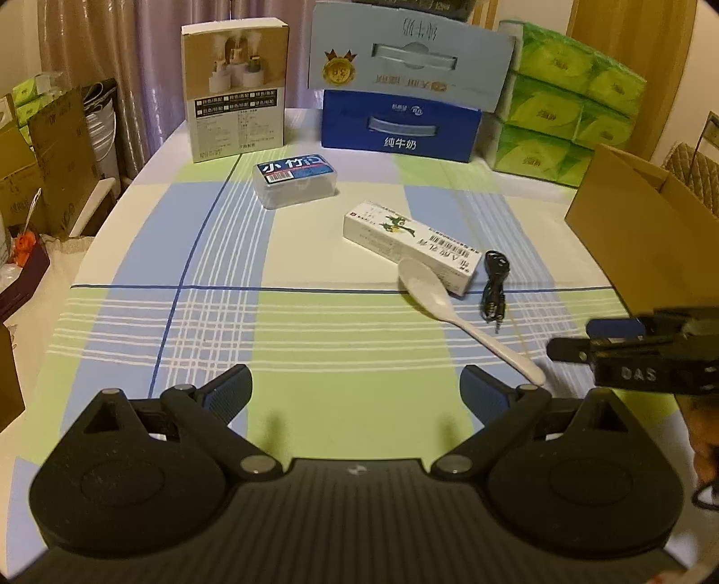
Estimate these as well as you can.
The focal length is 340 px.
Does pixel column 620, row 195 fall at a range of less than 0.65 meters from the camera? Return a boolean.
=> True
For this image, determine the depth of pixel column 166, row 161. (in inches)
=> About 15.8 inches.
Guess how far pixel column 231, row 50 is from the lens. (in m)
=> About 0.311 meters.
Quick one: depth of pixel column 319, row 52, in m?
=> About 0.351 meters.
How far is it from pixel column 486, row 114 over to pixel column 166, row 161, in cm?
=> About 49.6 centimeters.
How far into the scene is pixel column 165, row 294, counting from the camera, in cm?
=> About 25.4 centimeters.
